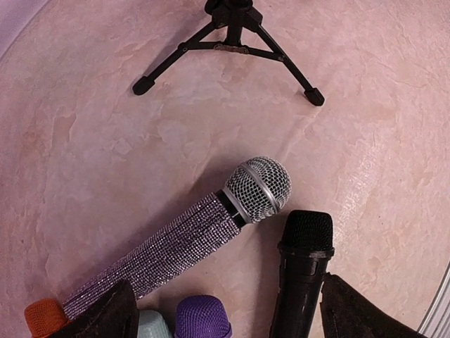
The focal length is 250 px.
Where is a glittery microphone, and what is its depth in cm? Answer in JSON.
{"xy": [255, 193], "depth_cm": 18.2}
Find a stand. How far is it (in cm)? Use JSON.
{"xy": [235, 14], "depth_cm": 18.7}
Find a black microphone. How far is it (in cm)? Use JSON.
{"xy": [305, 246], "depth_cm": 18.1}
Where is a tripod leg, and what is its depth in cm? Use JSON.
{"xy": [145, 82], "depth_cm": 22.9}
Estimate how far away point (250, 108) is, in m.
0.241
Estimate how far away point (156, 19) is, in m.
0.252
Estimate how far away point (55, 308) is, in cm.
17.7
